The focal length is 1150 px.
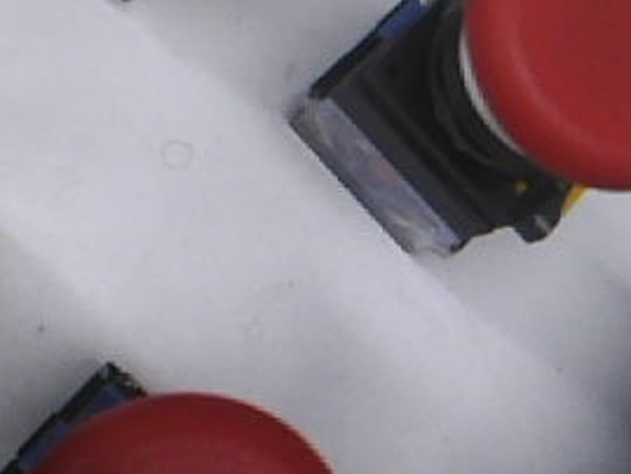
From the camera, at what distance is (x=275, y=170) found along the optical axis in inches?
7.88

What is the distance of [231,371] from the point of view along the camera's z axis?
194 millimetres

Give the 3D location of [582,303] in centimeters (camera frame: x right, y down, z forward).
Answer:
(5.0, 1.2, 21.5)

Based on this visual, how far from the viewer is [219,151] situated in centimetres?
19.8

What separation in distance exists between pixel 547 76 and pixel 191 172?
0.079 meters

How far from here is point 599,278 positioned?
0.710 ft

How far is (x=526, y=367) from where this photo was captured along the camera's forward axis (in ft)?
0.689

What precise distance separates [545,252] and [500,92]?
3.37 inches

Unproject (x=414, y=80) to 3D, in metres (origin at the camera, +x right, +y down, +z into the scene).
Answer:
(0.014, -0.023, 0.165)

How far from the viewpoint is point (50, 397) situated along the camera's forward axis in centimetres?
18.5

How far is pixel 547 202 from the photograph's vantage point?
0.171 metres

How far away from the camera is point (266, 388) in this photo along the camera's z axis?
196 mm

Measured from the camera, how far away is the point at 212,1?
0.656 ft

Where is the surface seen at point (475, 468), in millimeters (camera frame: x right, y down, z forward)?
(28, 41, 205)

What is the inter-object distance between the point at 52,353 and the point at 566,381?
0.302 feet

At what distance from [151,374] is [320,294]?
0.105ft

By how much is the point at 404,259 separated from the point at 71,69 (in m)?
0.067
